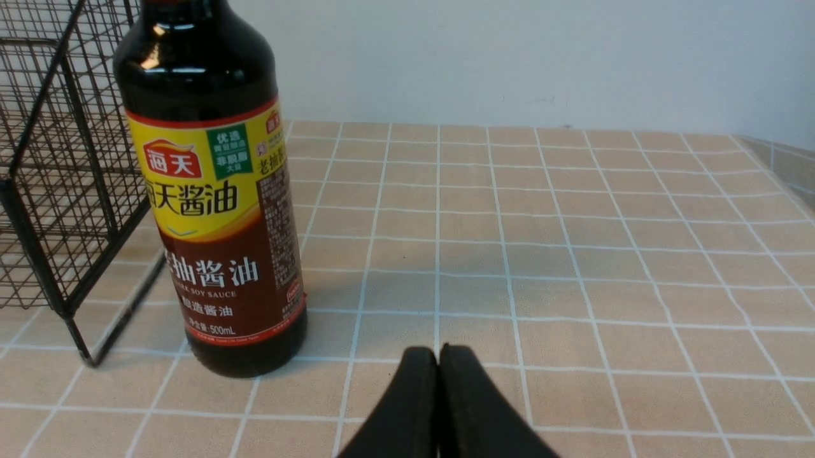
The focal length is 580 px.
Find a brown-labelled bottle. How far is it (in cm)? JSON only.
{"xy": [193, 61], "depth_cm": 22.4}
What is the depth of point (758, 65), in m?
0.58
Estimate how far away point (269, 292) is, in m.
0.30
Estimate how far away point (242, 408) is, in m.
0.32
